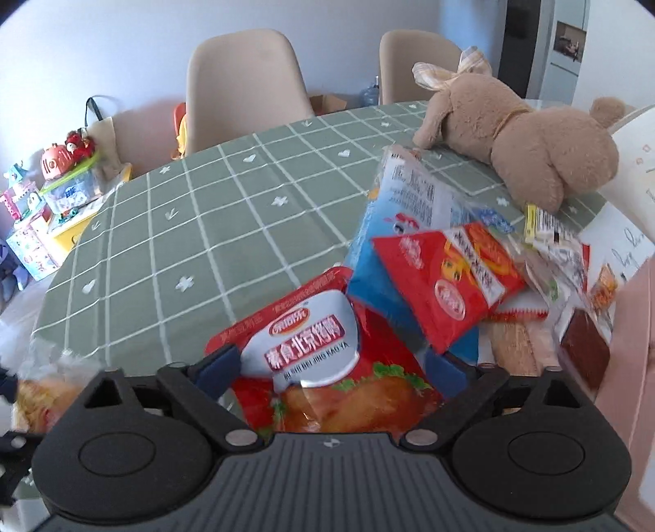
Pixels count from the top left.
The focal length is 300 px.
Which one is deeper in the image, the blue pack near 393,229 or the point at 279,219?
the point at 279,219
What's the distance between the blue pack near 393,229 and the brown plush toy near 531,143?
18.8 cm
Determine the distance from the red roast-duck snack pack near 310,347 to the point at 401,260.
6.3 cm
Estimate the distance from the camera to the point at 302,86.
94.0 cm
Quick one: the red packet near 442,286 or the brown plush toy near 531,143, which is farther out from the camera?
the brown plush toy
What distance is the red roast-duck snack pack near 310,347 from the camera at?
14.2 cm
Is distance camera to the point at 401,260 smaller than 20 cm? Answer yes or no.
yes
